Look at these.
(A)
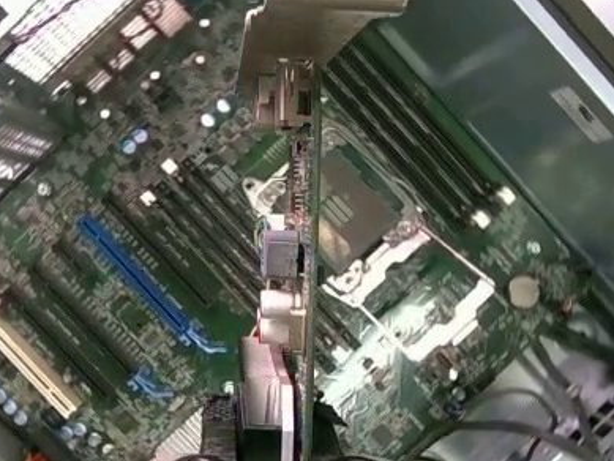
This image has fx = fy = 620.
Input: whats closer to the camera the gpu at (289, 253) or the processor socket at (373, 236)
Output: the gpu
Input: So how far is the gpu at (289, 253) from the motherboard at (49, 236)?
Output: 26.2 cm
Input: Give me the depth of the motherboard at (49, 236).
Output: 36.1 cm
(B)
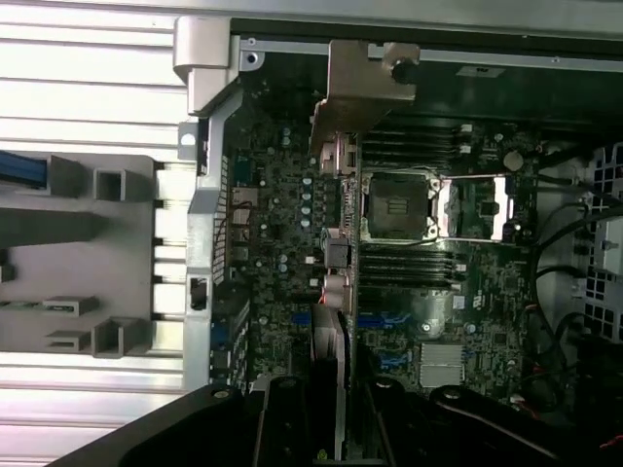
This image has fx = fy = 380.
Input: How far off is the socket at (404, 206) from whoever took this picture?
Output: 38.2 cm
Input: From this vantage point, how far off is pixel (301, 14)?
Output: 39.3 cm
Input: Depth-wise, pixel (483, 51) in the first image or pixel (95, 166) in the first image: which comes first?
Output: pixel (483, 51) in the first image
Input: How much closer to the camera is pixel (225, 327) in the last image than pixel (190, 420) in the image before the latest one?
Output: 9.1 cm
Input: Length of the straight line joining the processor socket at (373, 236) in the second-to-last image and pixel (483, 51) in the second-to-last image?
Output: 12.8 cm
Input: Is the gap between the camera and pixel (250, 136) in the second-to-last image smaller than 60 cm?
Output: yes
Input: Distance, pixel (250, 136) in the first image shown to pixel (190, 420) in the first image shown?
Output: 17.4 cm
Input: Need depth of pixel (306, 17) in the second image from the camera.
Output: 39.4 cm
